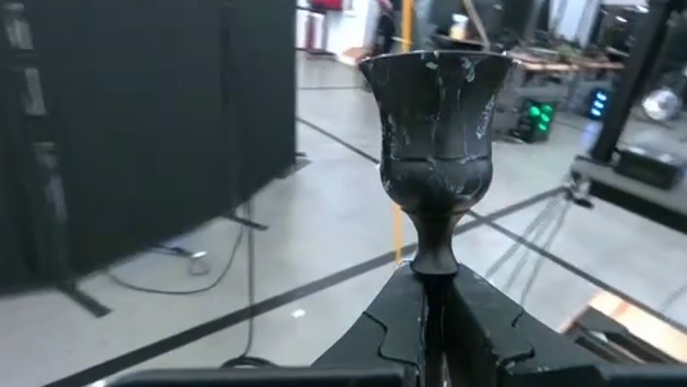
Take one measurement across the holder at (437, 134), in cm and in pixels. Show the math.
Physical size ≈ 4.7 cm
Edges: (437, 50), (437, 270)
Size in the image = 270 − 50 = 220 px
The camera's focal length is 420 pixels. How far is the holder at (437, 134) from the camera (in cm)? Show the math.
Depth = focal length × physical size / size in the image = 420 × 4.7 / 220 = 9.0 cm
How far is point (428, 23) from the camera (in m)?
4.190
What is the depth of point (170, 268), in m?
1.903
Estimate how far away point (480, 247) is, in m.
2.447
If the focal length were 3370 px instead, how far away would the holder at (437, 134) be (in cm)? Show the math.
Depth = focal length × physical size / size in the image = 3370 × 4.7 / 220 = 72.0 cm
